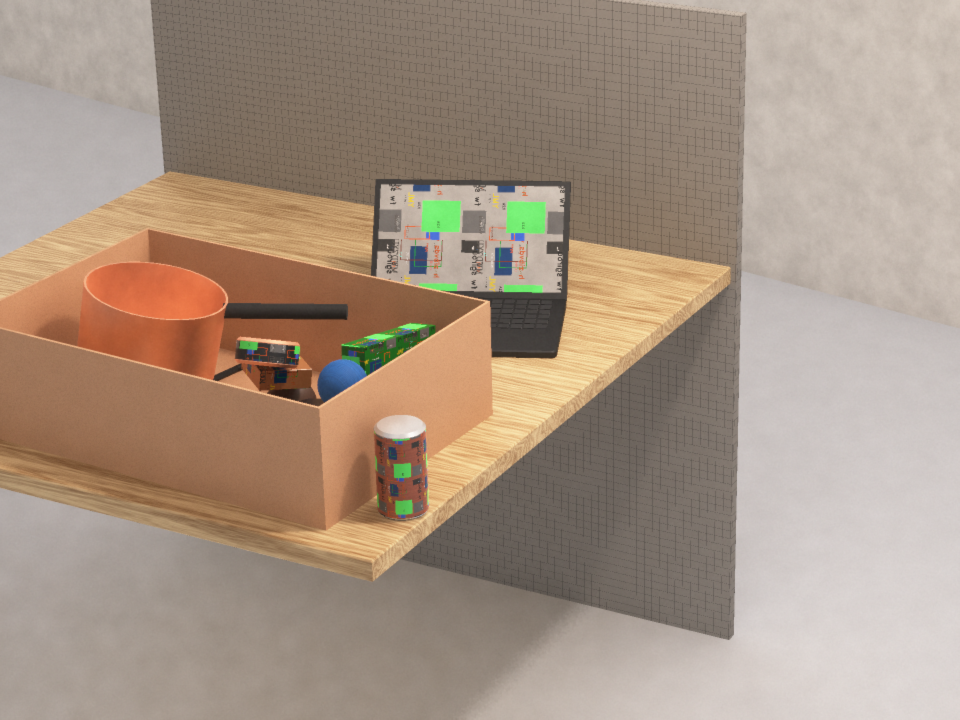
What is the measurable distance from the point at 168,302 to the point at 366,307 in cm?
28.8

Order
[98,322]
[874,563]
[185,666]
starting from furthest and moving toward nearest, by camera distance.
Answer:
[874,563] > [185,666] > [98,322]

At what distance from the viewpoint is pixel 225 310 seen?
3353 mm

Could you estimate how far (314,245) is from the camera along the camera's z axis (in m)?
3.998

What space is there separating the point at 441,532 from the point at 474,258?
2.515 ft

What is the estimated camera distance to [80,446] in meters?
3.255

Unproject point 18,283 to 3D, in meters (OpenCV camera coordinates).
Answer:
(-0.737, -0.122, 3.873)

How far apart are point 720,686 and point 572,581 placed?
37.8 centimetres

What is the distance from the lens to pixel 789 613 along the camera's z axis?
165.77 inches

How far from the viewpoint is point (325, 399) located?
10.294 feet

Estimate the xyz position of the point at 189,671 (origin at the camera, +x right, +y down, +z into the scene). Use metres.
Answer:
(-0.489, 0.524, 4.080)

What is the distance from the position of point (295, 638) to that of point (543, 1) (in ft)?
3.851

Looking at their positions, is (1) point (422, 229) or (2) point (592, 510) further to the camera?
(2) point (592, 510)

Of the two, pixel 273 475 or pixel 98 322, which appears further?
pixel 98 322

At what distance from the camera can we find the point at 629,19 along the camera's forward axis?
12.438 ft

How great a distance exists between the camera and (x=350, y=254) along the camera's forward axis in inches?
155.74

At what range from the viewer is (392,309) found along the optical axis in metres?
3.398
